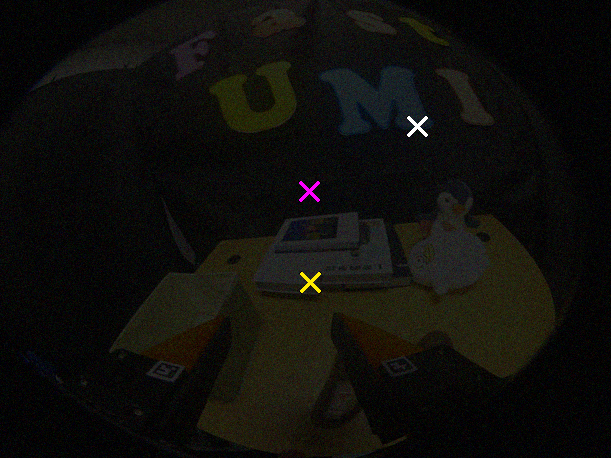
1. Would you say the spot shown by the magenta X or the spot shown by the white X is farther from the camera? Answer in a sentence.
The farther one is the spot shown by the magenta X.
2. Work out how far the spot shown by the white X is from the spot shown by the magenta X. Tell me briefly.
About 0.496 metres.
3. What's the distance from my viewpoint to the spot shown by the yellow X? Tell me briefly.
Approximately 0.434 metres.
